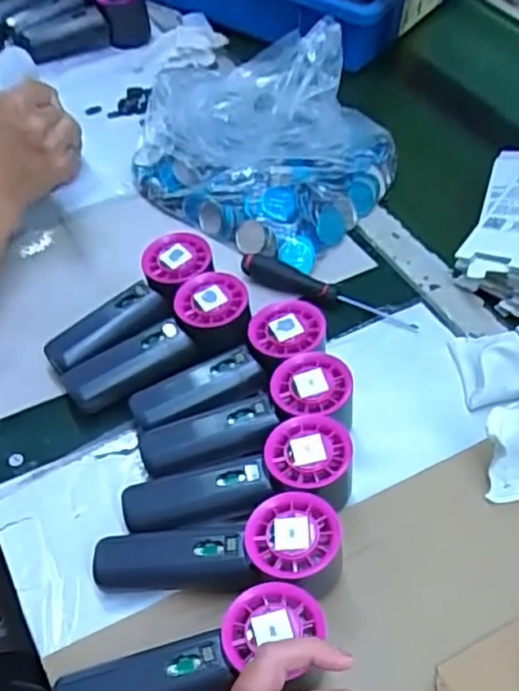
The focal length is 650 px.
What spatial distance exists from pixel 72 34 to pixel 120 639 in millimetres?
810

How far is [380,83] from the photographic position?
973 mm

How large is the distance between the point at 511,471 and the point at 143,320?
30.2 cm

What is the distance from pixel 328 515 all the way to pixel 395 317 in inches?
9.85

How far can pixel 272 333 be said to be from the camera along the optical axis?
50.1 centimetres

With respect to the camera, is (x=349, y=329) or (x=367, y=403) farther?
(x=349, y=329)

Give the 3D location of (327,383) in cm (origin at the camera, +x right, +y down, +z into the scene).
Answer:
(4.7, 3.2, 46.3)

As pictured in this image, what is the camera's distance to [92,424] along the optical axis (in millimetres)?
508

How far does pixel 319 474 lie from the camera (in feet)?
1.348

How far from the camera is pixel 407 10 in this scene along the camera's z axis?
97.6cm

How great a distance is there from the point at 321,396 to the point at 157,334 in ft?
0.483

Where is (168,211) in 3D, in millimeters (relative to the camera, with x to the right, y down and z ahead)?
(-90, -119, 691)

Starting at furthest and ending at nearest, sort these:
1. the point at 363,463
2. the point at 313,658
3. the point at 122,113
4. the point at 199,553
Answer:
the point at 122,113 → the point at 363,463 → the point at 199,553 → the point at 313,658

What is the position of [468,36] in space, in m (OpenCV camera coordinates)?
(0.278, -0.388, 1.001)

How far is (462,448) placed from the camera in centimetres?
48.4

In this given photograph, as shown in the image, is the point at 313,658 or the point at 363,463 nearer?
the point at 313,658

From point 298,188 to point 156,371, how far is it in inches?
9.88

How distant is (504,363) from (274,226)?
24.4 centimetres

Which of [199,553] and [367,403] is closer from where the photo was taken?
[199,553]

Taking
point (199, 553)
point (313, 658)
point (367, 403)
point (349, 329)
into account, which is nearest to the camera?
point (313, 658)

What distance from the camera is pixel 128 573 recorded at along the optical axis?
38.7cm

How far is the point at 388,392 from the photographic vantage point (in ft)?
1.739

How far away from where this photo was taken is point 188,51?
2.985ft
